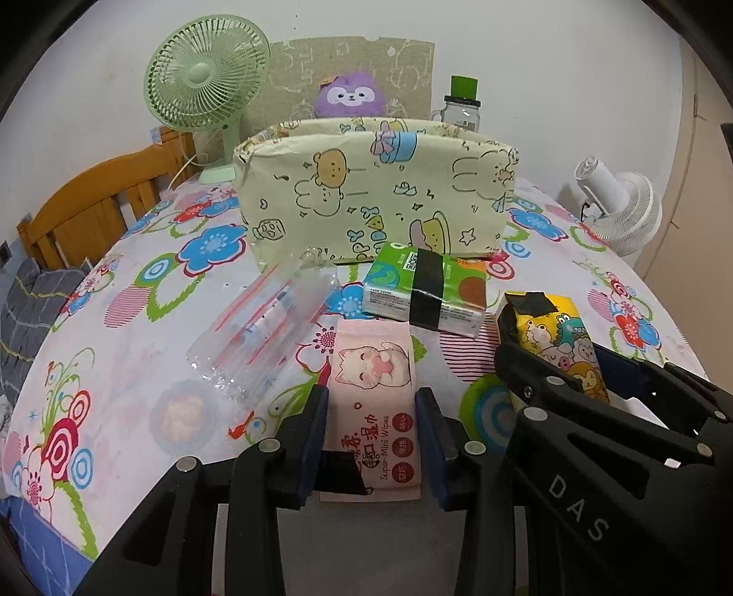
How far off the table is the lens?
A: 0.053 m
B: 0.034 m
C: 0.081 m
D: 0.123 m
D: 0.123 m
